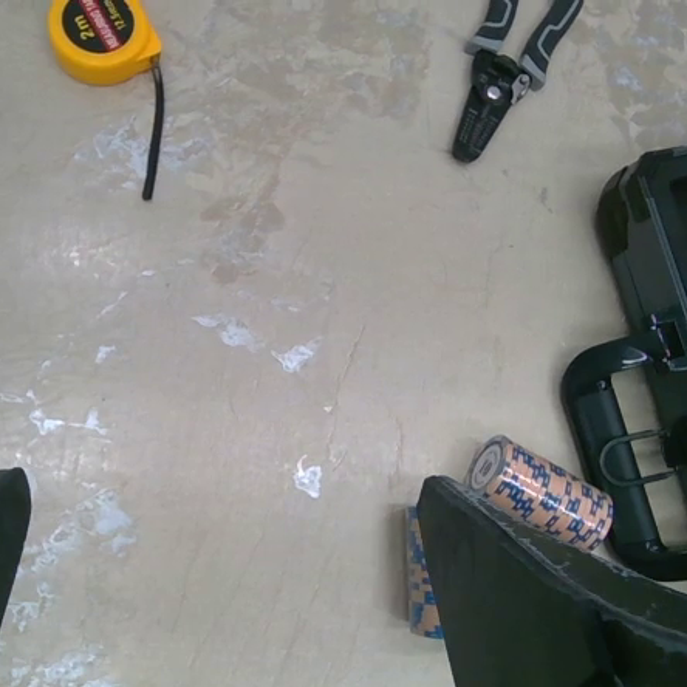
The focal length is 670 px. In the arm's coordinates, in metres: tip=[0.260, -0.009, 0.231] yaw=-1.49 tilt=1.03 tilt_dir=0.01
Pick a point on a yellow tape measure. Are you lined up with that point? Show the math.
Yellow tape measure: at (99, 30)
Going straight down, the gripper lands at: (189, 494)
Error right in the picture ~ -0.058 m
Error up in the picture ~ 0.257 m
Picture right, in the arm's axes = (cos(yaw), sin(yaw)) = (cos(-1.49), sin(-1.49)) = (0.081, -0.997)
Picture up, in the arm's axes = (-sin(yaw), cos(yaw)) = (0.997, 0.081)
Move = error right * picture right + error up * picture up = -0.058 * (0.081, -0.997) + 0.257 * (0.997, 0.081) = (0.252, 0.079) m
New position = tip + move = (0.260, -0.009) + (0.252, 0.079) = (0.512, 0.070) m
Length of the move = sqrt(0.252**2 + 0.079**2) = 0.264 m
Lined up (within 0.02 m)? 0.264 >= 0.02, so no
